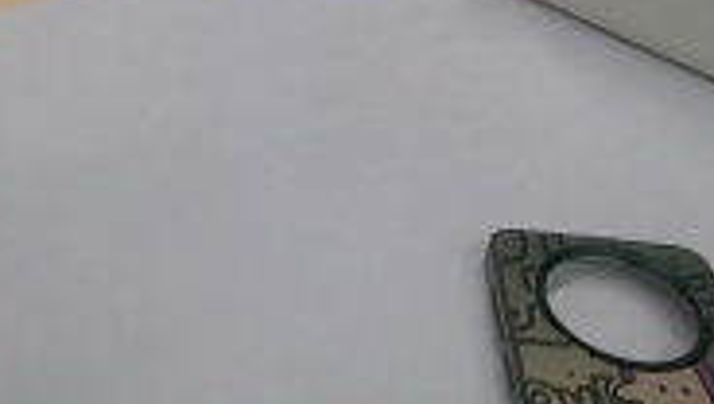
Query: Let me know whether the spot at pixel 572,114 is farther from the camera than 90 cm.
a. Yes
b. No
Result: b
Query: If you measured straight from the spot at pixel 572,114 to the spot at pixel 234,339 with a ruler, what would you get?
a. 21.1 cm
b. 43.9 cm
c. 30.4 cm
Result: a
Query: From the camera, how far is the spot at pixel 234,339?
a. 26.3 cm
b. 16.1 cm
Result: a
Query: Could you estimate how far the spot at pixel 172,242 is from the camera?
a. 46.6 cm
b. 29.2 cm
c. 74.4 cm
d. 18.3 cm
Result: b
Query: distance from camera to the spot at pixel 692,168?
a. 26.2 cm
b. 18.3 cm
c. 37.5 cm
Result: c
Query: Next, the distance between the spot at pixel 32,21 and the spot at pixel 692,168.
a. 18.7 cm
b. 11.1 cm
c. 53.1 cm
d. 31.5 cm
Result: d
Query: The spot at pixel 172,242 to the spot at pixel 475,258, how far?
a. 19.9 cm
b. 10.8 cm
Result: b
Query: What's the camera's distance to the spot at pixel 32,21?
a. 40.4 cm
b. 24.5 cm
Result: a
